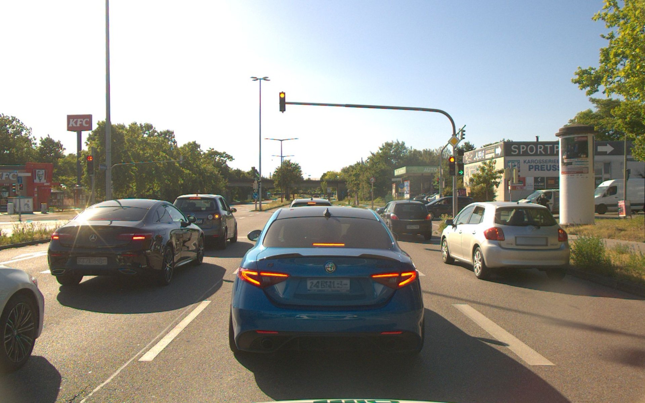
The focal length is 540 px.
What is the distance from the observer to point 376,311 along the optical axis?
177 inches

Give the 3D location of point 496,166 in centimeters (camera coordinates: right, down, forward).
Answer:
(1799, -328, 5800)

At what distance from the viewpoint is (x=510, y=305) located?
7986mm

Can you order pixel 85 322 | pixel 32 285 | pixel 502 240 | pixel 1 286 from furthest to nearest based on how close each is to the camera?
pixel 502 240 > pixel 85 322 > pixel 32 285 > pixel 1 286

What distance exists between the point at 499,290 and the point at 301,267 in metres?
5.82

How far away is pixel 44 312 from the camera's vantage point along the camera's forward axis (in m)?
5.16

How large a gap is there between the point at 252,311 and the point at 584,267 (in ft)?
30.2

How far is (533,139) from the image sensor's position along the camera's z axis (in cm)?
5557

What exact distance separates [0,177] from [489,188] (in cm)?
6206

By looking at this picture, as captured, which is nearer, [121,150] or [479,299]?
[479,299]

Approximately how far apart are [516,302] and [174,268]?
5.86 metres

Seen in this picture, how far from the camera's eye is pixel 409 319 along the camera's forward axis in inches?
179

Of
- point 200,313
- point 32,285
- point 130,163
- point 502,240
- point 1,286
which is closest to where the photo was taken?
point 1,286

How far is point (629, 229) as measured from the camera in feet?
58.5

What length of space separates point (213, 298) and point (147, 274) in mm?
1288

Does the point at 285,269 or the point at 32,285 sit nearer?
the point at 285,269

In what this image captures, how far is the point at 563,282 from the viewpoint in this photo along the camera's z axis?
10.5m

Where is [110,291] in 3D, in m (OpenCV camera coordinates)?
(-3.53, 1.44, 8.80)

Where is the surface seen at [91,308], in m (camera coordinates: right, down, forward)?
(-3.29, 1.46, 7.56)

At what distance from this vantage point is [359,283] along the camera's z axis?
4582mm

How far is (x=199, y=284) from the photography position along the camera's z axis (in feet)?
31.2

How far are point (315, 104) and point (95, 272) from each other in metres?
17.4

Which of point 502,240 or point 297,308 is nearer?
point 297,308
